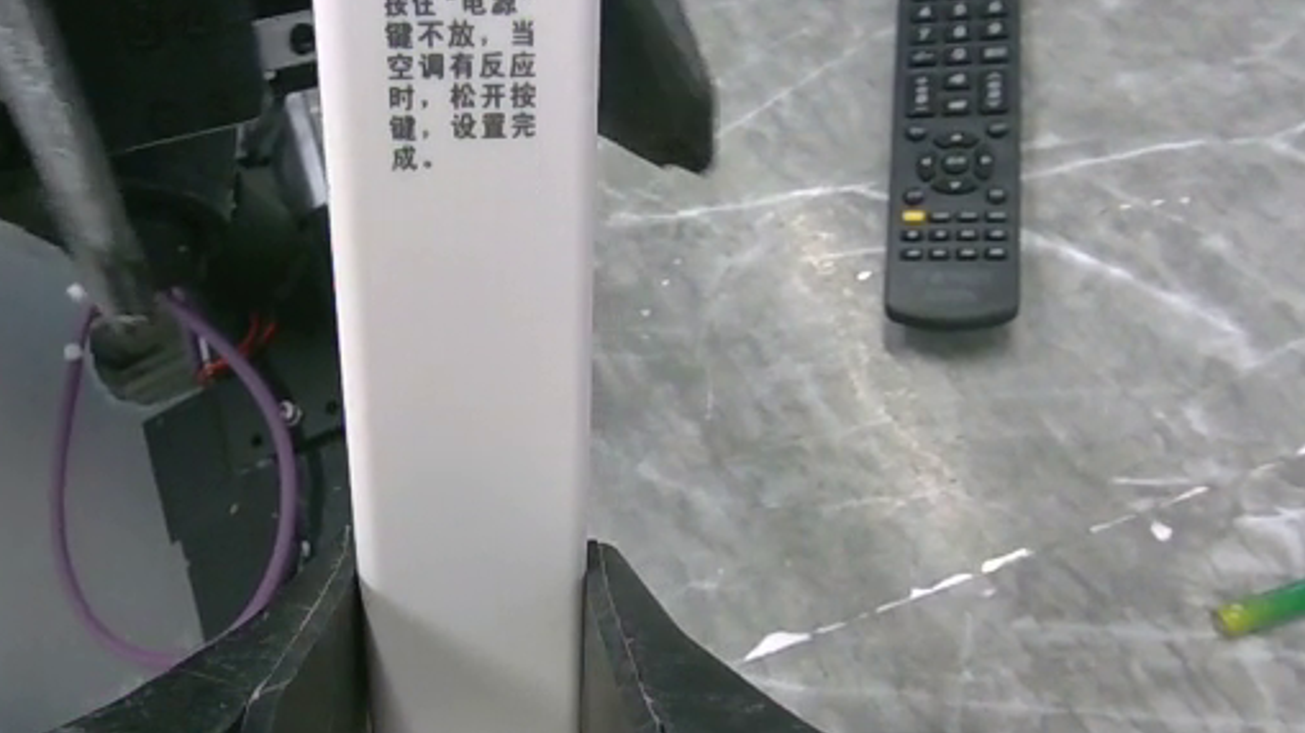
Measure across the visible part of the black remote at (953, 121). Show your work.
Actual size ≈ 4.5 cm
Endpoints: (896, 121), (1019, 121)
Size in the image = 1019 - 896 = 123 px
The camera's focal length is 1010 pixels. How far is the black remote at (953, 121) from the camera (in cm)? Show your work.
Depth = focal length * actual size / size in the image = 1010 * 4.5 / 123 = 37.0 cm
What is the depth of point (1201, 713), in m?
0.34
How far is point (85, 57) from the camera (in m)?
0.17
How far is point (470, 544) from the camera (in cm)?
12.5
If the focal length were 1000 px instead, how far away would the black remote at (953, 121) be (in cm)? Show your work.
Depth = focal length * actual size / size in the image = 1000 * 4.5 / 123 = 36.6 cm
